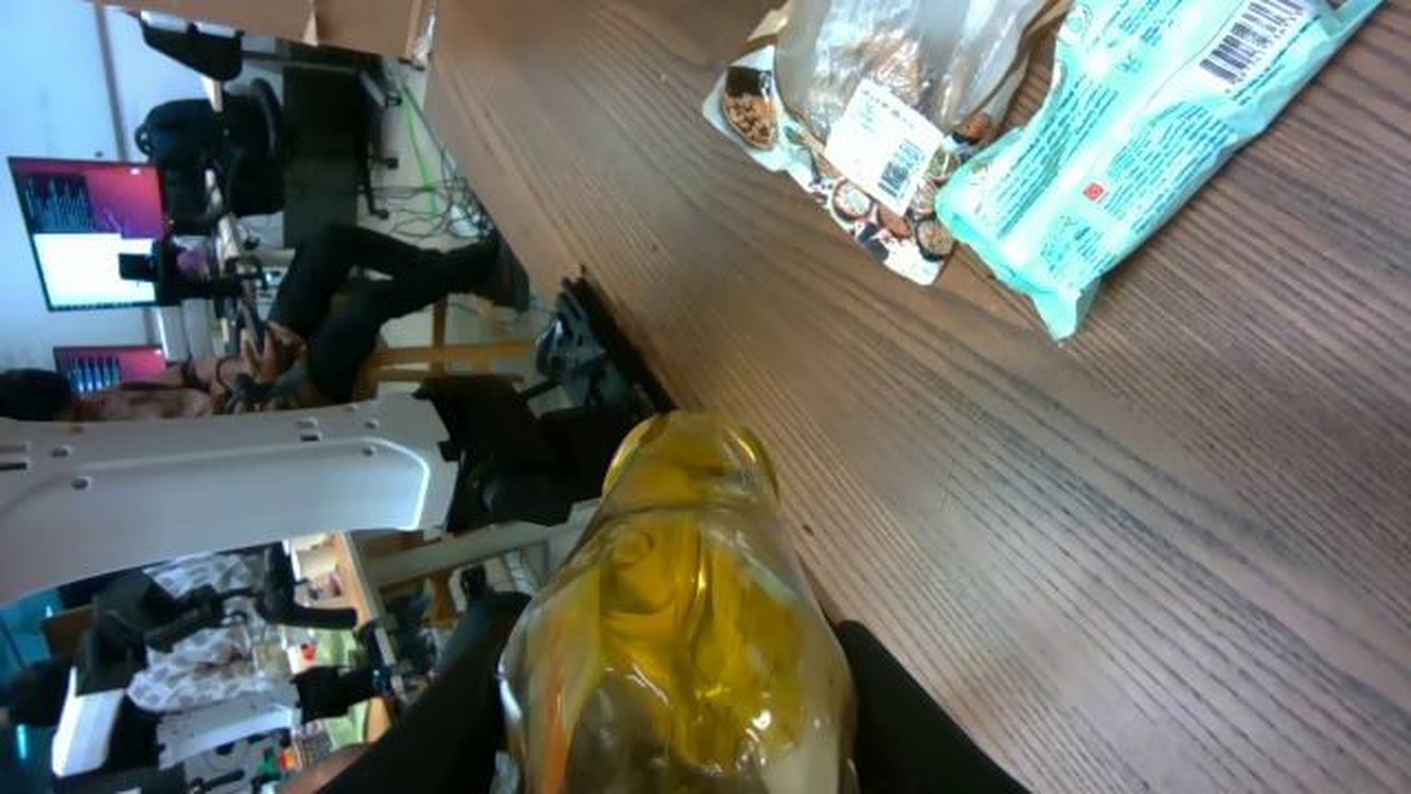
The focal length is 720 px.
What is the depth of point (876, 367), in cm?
35.9
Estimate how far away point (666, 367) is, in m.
0.505
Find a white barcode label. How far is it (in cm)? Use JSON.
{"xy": [885, 140], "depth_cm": 30.9}
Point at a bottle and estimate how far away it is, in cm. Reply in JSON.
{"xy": [677, 682], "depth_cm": 6.8}
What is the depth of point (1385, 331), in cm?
20.9
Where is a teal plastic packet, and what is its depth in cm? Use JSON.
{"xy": [1178, 69], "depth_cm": 22.3}
